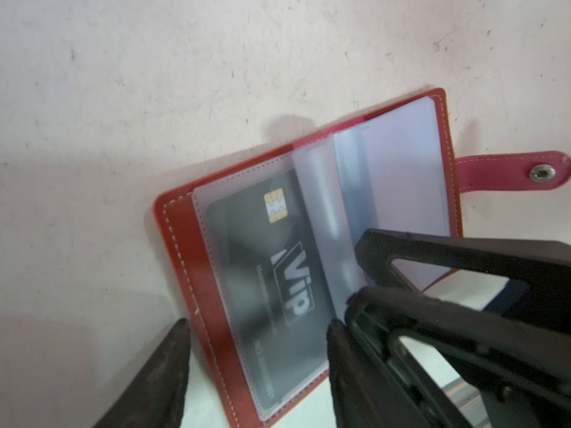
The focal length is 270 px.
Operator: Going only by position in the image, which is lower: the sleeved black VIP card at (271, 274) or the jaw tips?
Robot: the jaw tips
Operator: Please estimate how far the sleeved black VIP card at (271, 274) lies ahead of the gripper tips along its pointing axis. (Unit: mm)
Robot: 18 mm
